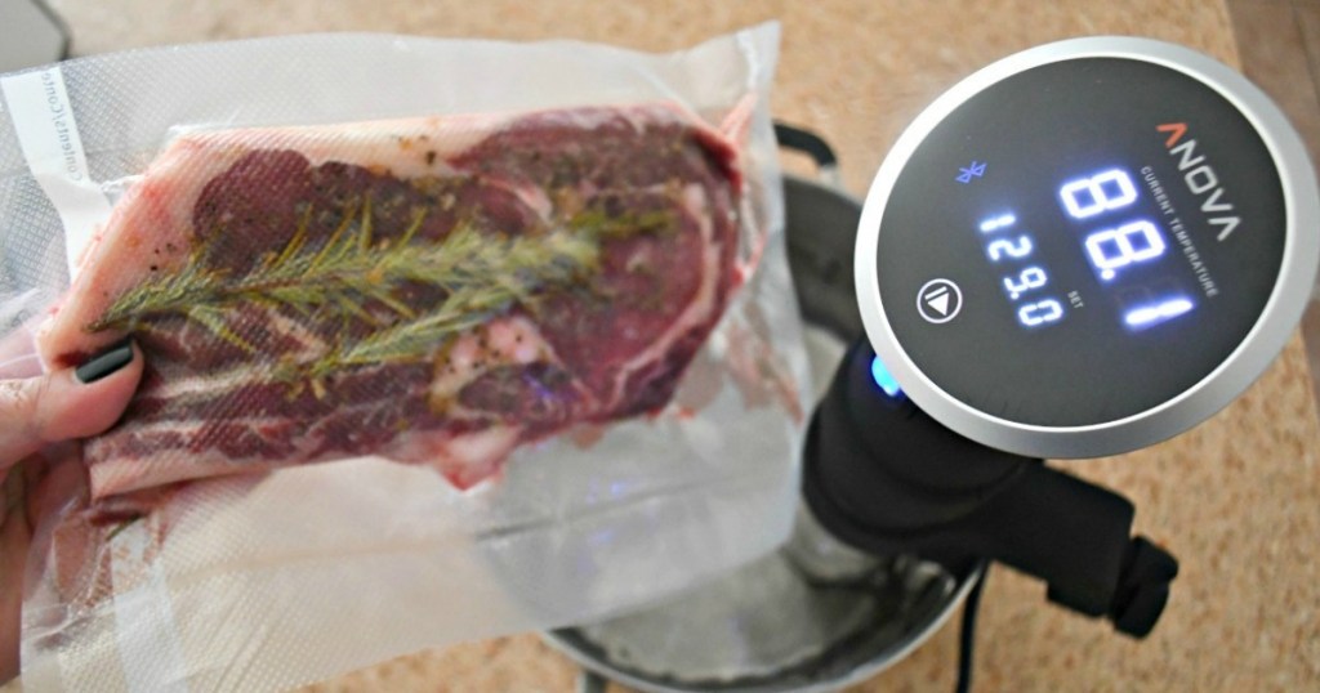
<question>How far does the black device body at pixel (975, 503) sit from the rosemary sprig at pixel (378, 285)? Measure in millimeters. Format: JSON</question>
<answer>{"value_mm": 155}</answer>
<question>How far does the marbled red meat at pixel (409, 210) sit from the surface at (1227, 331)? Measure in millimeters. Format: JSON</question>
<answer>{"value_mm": 186}</answer>
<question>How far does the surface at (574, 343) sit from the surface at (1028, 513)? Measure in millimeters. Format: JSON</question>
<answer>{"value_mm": 125}</answer>
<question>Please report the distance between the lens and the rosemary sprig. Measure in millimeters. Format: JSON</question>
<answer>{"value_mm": 281}</answer>
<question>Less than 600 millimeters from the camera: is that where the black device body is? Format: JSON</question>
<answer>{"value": true}</answer>
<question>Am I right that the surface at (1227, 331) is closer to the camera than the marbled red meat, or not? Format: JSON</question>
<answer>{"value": true}</answer>
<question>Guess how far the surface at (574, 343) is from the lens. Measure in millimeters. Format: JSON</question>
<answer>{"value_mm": 305}</answer>
